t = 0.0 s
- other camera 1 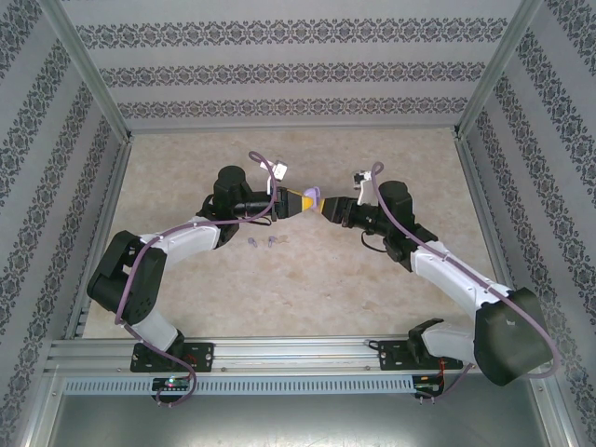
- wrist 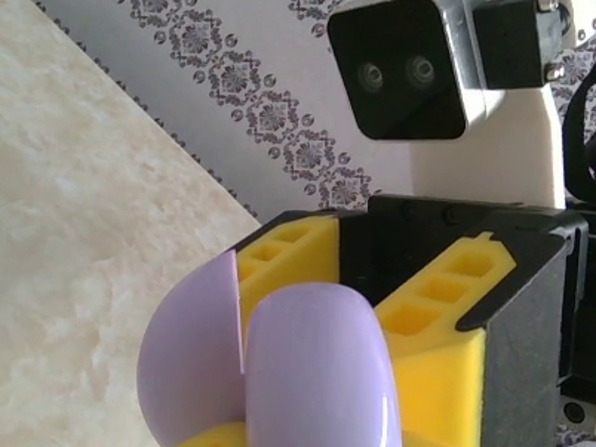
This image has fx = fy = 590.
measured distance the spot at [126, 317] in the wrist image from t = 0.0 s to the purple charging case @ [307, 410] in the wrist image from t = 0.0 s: 364 millimeters
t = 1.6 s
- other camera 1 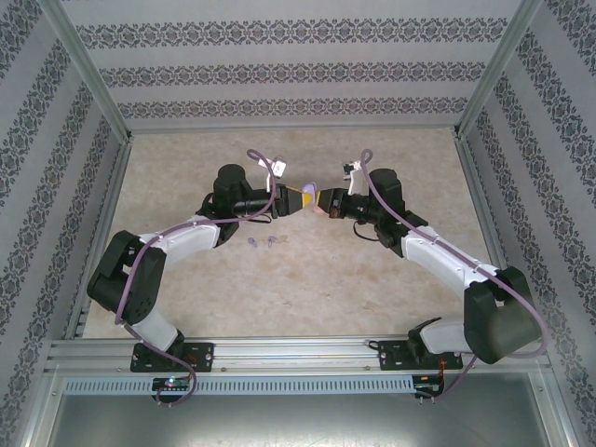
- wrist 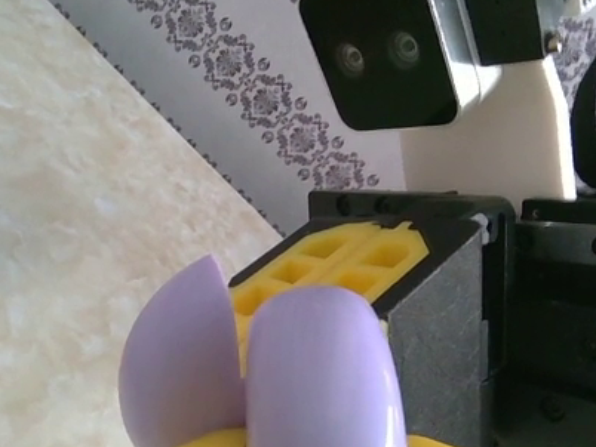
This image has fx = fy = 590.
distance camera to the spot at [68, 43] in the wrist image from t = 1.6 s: 591 millimeters
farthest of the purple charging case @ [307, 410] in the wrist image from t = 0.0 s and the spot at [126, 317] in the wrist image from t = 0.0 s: The spot at [126, 317] in the wrist image from t = 0.0 s
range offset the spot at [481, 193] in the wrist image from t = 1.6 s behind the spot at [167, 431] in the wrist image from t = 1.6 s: 73 millimeters
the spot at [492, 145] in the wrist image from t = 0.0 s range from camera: 174 millimeters
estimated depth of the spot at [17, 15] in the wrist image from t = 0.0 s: 561 millimeters
